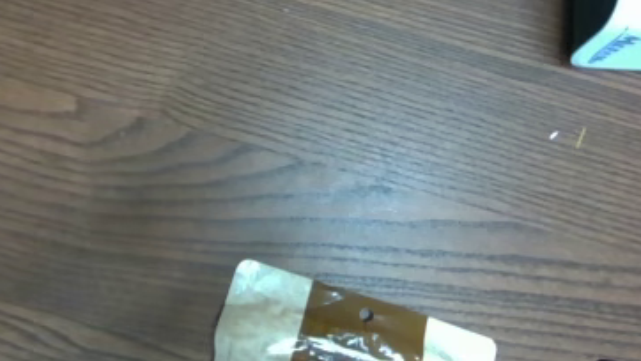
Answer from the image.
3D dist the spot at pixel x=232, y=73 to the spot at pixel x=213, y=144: 4.2 cm.
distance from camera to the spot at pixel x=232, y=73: 33.0 cm.
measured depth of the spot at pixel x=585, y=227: 35.0 cm.
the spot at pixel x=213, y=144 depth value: 32.6 cm.
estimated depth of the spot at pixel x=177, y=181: 32.2 cm.
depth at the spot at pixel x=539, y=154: 35.0 cm.
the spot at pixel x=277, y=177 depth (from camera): 32.9 cm.
